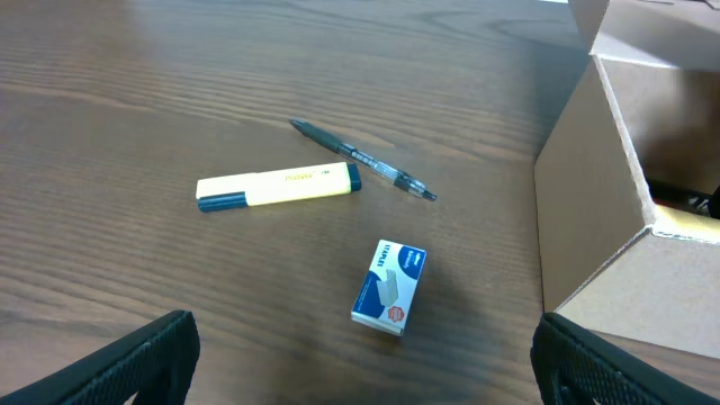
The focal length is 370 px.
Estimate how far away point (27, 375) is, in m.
0.193
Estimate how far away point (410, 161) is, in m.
0.300
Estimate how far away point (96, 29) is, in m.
0.424
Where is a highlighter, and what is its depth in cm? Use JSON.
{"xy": [323, 180], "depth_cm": 26.7}
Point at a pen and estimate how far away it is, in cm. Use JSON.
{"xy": [403, 180], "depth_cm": 27.9}
